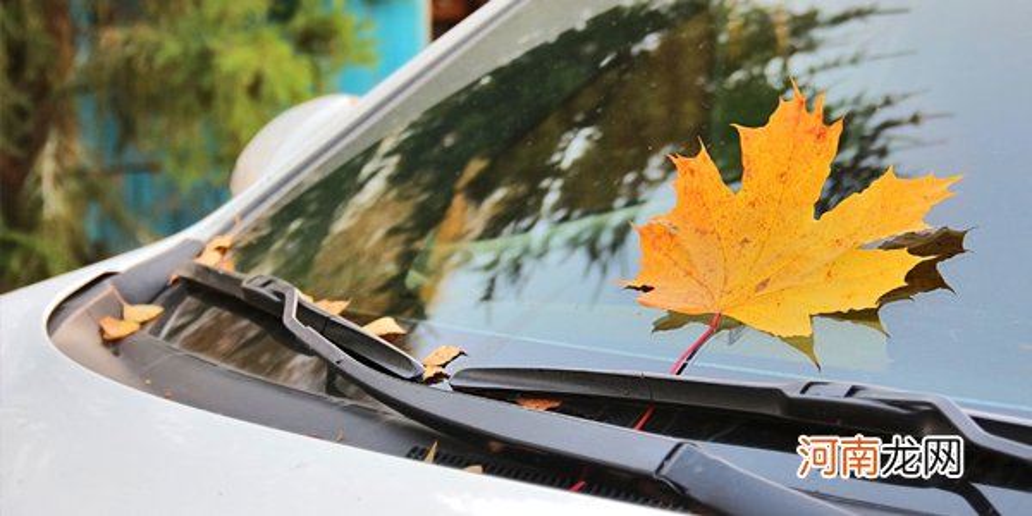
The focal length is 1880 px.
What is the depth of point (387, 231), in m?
1.169
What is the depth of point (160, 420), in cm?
96.8
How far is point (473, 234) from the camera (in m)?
1.134
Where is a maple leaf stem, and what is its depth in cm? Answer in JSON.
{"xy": [695, 346], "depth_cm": 93.7}
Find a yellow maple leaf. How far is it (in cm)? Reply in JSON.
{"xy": [780, 231], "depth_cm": 95.1}
